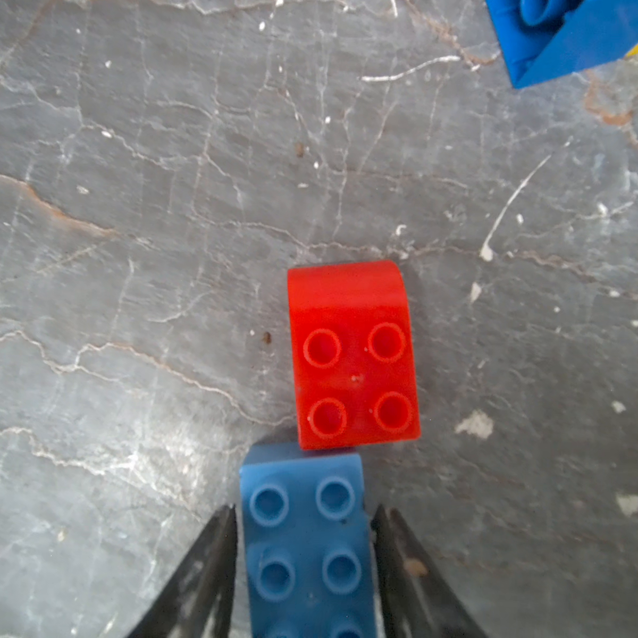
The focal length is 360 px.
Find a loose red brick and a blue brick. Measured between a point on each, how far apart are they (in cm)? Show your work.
Loose red brick: at (353, 359), depth ≈ 9.0 cm
Blue brick: at (305, 557), depth ≈ 8.2 cm
Gap in the image plane ≈ 4.3 cm
Depth gap = 9.0 − 8.2 = 0.8 cm
Straight-line distance = √(gap in the image plane² + depth gap²) = √(4.3² + 0.8²) = 4.4 cm
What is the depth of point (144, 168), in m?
0.114
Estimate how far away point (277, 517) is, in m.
0.082
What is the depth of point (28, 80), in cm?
11.6
